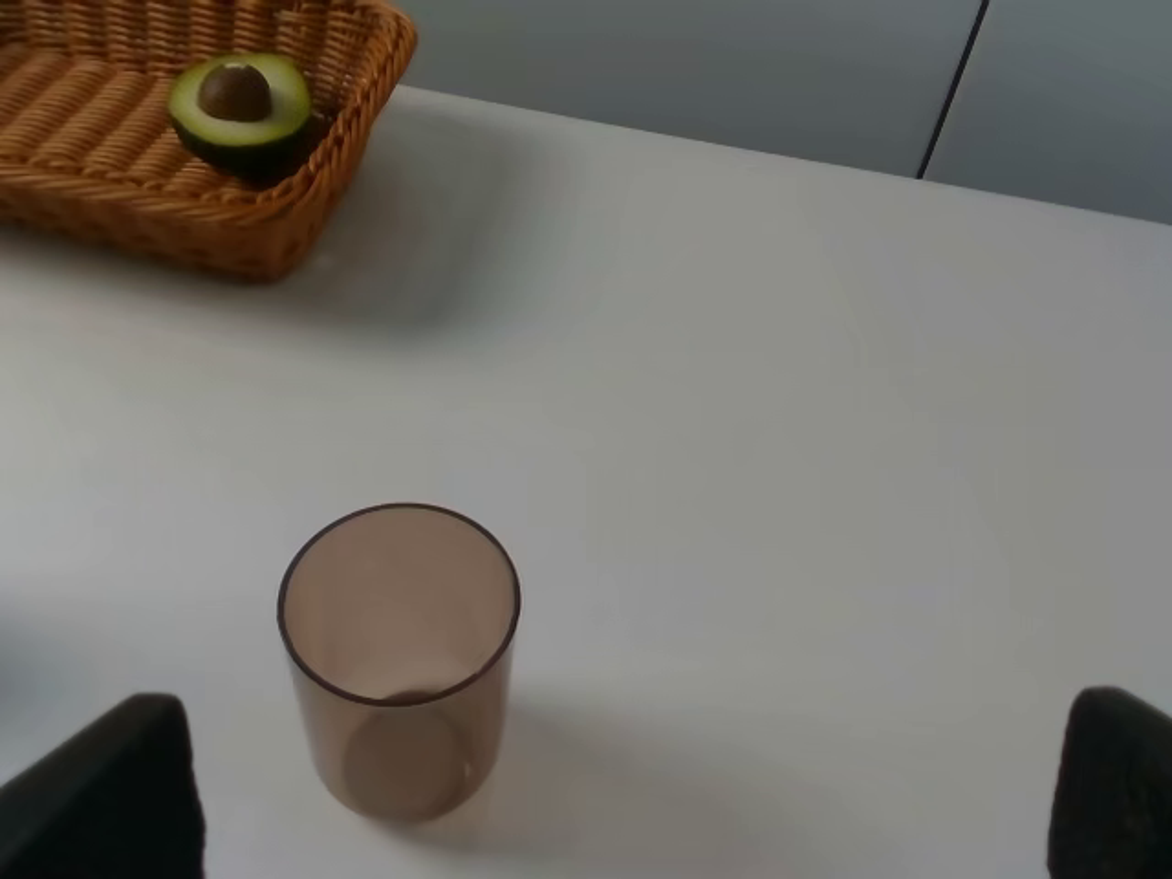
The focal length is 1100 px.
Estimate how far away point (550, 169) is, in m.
0.621
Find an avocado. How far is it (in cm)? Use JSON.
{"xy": [240, 107], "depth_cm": 54.0}
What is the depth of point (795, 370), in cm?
53.2
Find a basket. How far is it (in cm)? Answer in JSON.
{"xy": [277, 229], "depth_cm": 48.8}
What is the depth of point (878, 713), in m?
0.412
